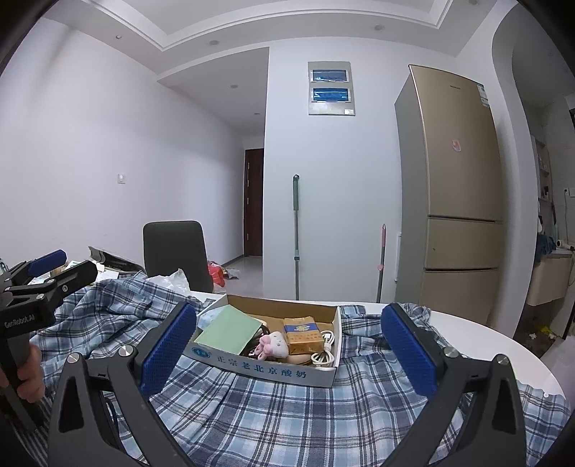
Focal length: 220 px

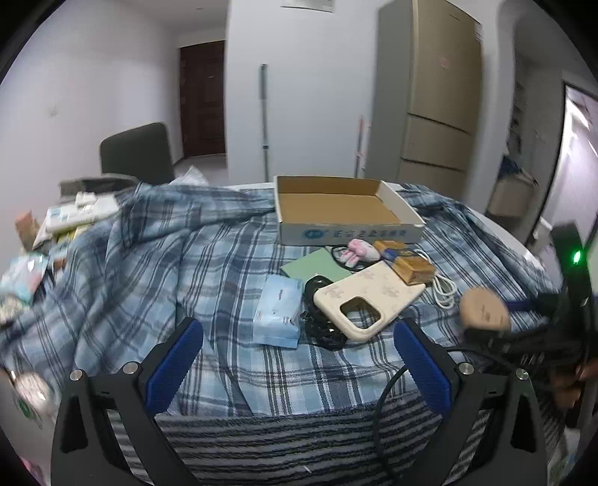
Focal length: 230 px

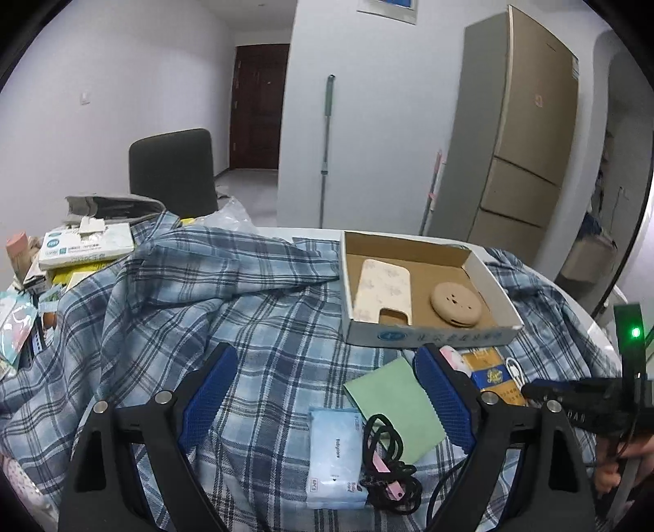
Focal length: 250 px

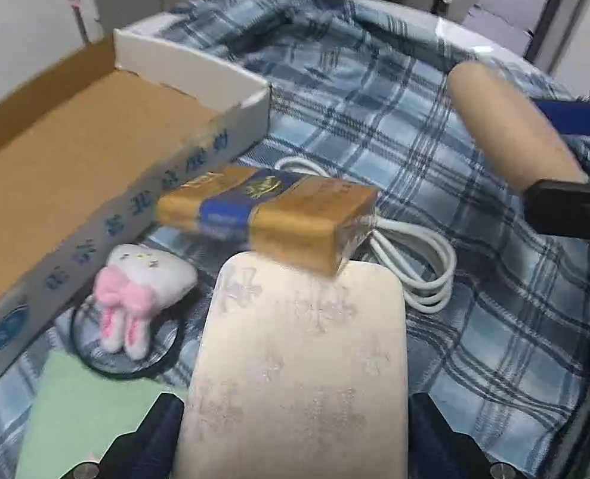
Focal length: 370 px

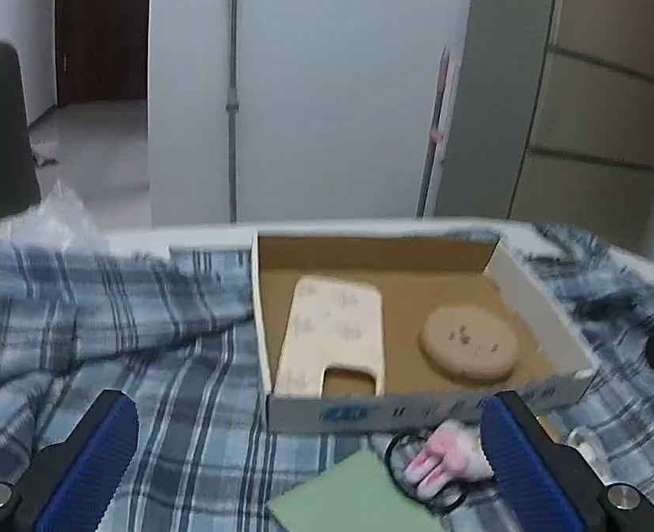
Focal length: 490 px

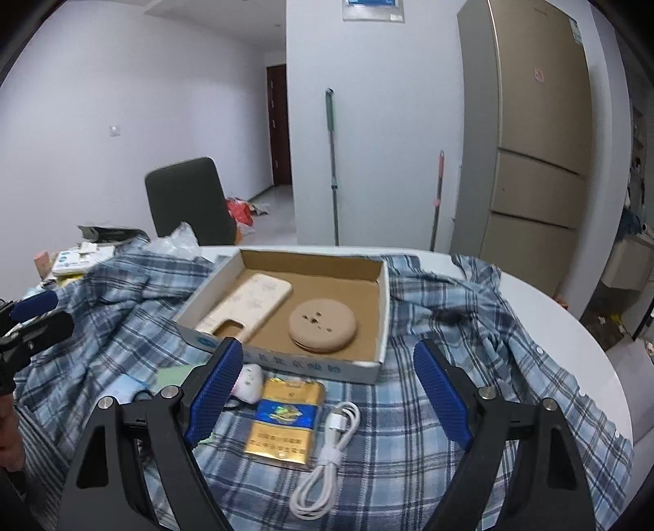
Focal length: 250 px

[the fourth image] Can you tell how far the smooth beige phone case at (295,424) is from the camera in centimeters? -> The depth of the smooth beige phone case at (295,424) is 10 centimeters.
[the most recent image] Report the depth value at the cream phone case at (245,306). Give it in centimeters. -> Measured from the camera, the cream phone case at (245,306) is 32 centimeters away.
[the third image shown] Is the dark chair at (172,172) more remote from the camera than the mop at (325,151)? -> No
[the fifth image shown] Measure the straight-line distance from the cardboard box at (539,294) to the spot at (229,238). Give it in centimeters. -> Straight-line distance, the cardboard box at (539,294) to the spot at (229,238): 30 centimeters.
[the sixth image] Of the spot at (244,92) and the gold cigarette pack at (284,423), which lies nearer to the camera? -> Of the spot at (244,92) and the gold cigarette pack at (284,423), the lower depth value goes to the gold cigarette pack at (284,423).
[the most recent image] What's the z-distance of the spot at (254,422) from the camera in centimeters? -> The spot at (254,422) has a depth from the camera of 18 centimeters.
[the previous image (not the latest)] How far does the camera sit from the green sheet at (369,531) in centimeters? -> The image puts the green sheet at (369,531) at a depth of 22 centimeters.
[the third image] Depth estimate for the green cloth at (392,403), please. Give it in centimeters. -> The camera sees the green cloth at (392,403) at a depth of 20 centimeters.
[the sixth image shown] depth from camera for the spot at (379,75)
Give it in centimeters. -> The estimated depth of the spot at (379,75) from the camera is 98 centimeters.
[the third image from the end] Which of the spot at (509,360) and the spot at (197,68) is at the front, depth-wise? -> Out of the spot at (509,360) and the spot at (197,68), closest to the camera is the spot at (509,360).
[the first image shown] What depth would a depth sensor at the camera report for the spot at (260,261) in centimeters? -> The spot at (260,261) sits 407 centimeters from the camera.
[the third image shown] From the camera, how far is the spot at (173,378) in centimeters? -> The spot at (173,378) lies at roughly 18 centimeters from the camera.
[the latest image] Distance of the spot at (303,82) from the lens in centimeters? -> Looking through the camera, the spot at (303,82) is about 106 centimeters away.
